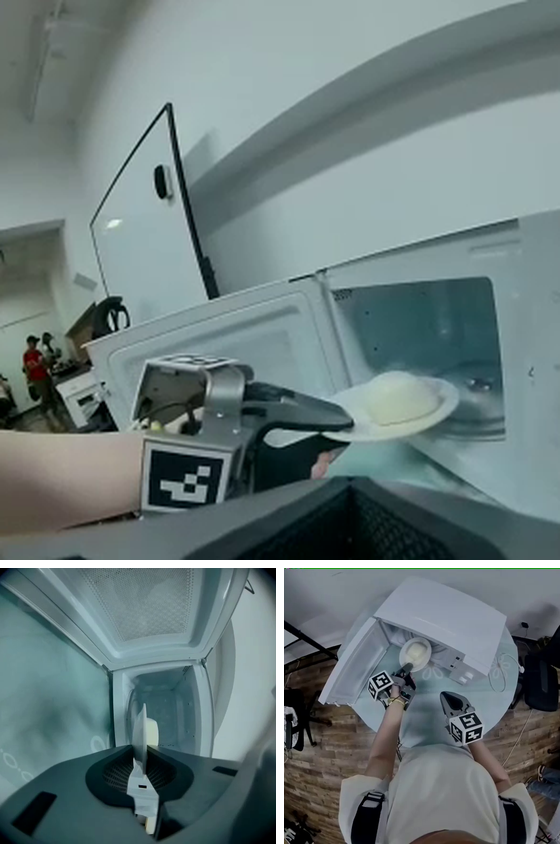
closer one? point (266, 423) / point (295, 212)
Answer: Point (266, 423)
which of point (166, 482) and point (136, 94) does the camera see from farther away
Answer: Point (136, 94)
Please determine whether point (484, 98) is closer to the camera than point (273, 242).
Answer: Yes
In this picture, how far from the camera is point (197, 312)?
Answer: Approximately 0.406 m
